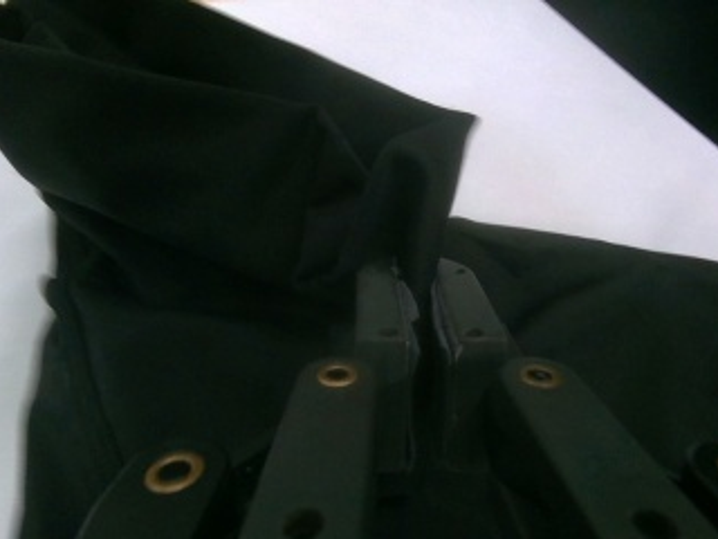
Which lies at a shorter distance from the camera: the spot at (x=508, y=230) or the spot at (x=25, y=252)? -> the spot at (x=25, y=252)
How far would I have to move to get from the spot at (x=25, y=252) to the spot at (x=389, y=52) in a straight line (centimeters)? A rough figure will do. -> 24 centimetres
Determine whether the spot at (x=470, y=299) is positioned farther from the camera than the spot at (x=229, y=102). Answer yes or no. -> no
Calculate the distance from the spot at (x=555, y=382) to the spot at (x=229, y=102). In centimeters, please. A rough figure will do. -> 11 centimetres
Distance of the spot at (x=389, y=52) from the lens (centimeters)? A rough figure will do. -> 31 centimetres
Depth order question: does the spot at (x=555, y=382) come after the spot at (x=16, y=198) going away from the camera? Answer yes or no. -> no
